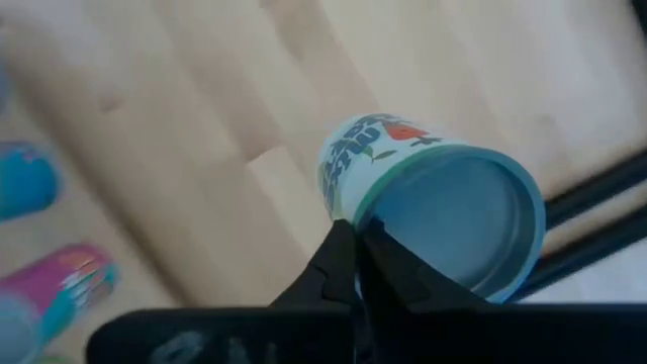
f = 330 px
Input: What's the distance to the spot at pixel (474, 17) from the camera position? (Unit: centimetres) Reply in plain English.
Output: Close to 29.9 cm.
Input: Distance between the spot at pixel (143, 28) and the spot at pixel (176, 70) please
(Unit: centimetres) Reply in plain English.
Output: approx 4.8 cm
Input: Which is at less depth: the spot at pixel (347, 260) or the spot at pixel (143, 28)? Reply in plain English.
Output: Closer: the spot at pixel (347, 260)
